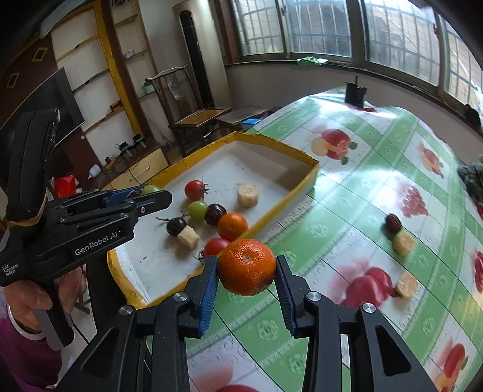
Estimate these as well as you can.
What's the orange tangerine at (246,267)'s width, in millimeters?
about 34 millimeters

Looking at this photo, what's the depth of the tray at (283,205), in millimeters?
about 210 millimeters

